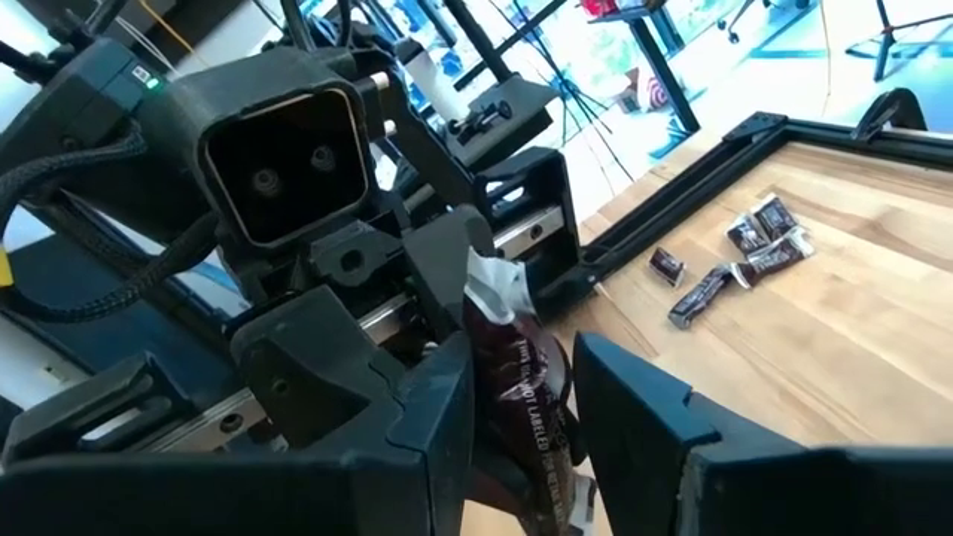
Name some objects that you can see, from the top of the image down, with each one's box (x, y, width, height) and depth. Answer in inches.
1. black tripod: [846, 0, 107, 82], 86.5 in
2. black metal frame: [536, 97, 417, 220], 25.3 in

